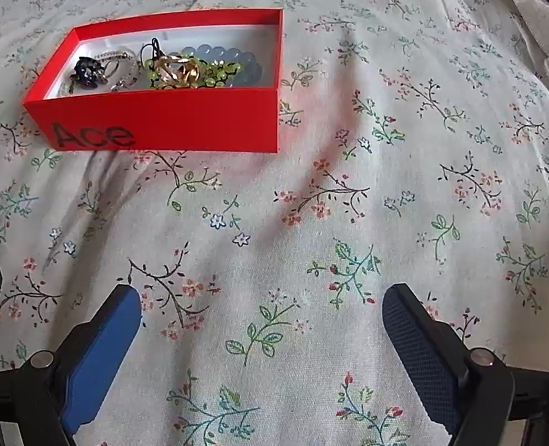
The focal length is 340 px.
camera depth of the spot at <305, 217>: 199 mm.
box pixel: <163, 123>
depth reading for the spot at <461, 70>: 267 mm.
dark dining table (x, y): Not in view.
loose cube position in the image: Not found.
